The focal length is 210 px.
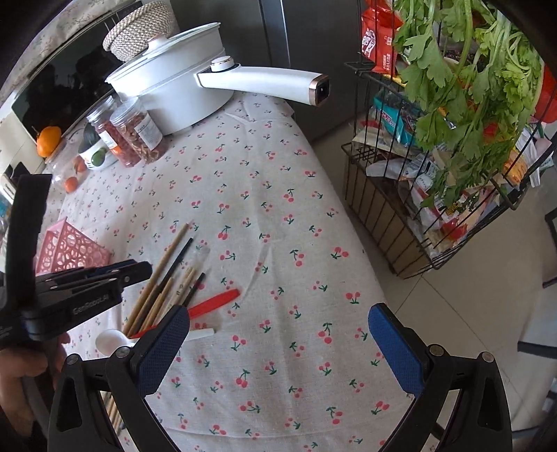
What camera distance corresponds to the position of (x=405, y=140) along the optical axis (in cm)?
22.9

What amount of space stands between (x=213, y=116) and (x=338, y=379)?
44.4 cm

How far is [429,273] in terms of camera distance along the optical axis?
1.577 feet

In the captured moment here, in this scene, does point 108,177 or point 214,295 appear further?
point 108,177

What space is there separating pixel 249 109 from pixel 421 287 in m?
0.578

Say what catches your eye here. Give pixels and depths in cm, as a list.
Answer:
- white pot (174, 90): 24.5 cm

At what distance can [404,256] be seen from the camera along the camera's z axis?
0.377 metres

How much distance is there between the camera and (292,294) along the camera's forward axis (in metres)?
0.194

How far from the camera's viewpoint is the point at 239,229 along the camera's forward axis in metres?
0.234

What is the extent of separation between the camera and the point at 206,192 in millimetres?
264

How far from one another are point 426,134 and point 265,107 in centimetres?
30.6

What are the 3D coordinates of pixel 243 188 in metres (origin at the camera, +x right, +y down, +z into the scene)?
(-0.046, -0.070, 0.258)

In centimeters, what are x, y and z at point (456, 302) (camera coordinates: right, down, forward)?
(49.6, 16.1, 43.5)

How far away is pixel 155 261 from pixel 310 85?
10.69 inches

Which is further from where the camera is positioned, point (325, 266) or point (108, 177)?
point (108, 177)

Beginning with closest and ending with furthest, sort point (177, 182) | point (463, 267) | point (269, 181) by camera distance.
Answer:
point (269, 181), point (177, 182), point (463, 267)

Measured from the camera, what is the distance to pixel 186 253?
0.757 ft

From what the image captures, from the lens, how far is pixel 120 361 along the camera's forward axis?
2.17 inches
